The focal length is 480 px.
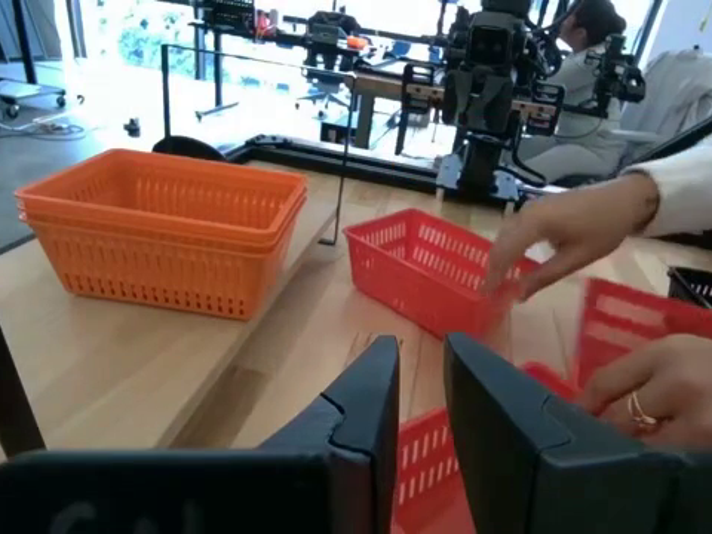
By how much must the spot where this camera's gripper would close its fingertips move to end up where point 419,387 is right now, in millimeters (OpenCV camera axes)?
(35, 74, 263)

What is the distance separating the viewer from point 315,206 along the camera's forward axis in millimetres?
602

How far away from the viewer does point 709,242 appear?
71.9cm

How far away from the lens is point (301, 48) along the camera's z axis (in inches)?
132.02

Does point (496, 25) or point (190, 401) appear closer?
point (190, 401)

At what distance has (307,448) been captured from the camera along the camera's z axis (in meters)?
0.058

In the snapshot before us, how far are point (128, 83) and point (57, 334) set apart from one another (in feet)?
16.798

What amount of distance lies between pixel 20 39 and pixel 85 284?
5538 millimetres

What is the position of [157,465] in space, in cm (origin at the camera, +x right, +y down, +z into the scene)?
(-1.5, 1.5, 3.6)

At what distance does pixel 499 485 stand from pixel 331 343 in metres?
0.339

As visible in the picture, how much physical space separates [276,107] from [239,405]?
373.8cm

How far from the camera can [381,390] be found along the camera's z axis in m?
0.075

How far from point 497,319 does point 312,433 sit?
0.375 metres

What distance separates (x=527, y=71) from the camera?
57.9 centimetres

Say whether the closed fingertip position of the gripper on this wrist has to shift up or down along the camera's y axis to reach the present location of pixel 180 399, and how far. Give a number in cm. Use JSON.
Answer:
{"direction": "down", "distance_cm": 5.3}

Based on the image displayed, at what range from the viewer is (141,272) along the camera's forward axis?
1.005 ft

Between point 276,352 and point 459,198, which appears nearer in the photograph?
point 276,352

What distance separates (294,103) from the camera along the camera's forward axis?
3.708 m

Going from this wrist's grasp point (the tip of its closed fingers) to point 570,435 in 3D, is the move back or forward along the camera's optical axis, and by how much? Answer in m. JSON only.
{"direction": "back", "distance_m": 0.049}

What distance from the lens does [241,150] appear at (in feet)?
2.485

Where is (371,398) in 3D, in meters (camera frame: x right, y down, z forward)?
(0.002, 0.020, 0.073)

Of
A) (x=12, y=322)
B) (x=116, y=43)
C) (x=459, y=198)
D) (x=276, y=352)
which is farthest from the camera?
(x=116, y=43)

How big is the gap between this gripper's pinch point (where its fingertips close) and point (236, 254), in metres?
0.201

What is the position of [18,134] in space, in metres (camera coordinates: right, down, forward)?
(-2.677, -1.053, 3.889)

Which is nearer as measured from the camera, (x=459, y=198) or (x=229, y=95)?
(x=459, y=198)

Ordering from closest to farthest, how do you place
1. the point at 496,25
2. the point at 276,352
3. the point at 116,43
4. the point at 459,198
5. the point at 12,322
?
the point at 12,322
the point at 276,352
the point at 496,25
the point at 459,198
the point at 116,43

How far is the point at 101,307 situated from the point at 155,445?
0.426ft
